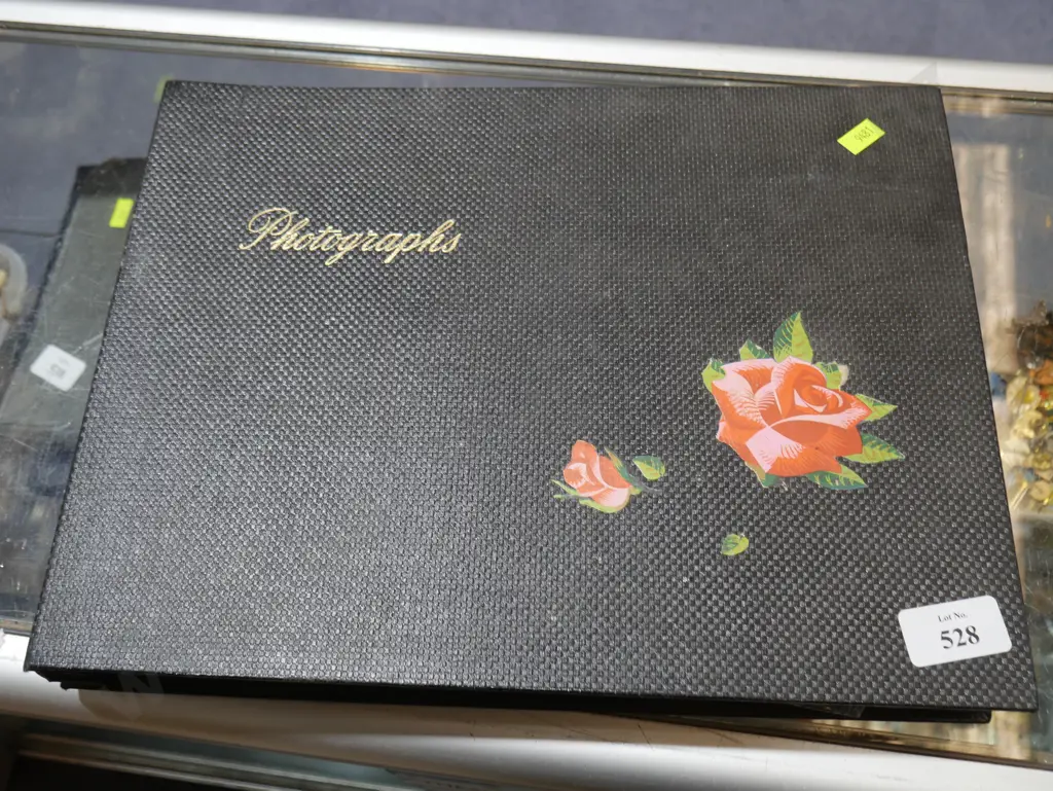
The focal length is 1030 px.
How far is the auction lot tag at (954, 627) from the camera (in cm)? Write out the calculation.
Opposite edges: (904, 641), (1005, 623)
True size: about 3.9 cm
Size in pixels = sqrt((1005 - 904)^2 + (641 - 623)^2) = 103 px
Distance from the camera = focal length * true size / size in pixels = 1030 * 3.9 / 103 = 39.0 cm
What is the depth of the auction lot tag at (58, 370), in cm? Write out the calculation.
Opposite edges: (37, 356), (77, 380)
True size: about 2.9 cm
Size in pixels = sqrt((77 - 37)^2 + (380 - 356)^2) = 47 px
Distance from the camera = focal length * true size / size in pixels = 1030 * 2.9 / 47 = 63.6 cm
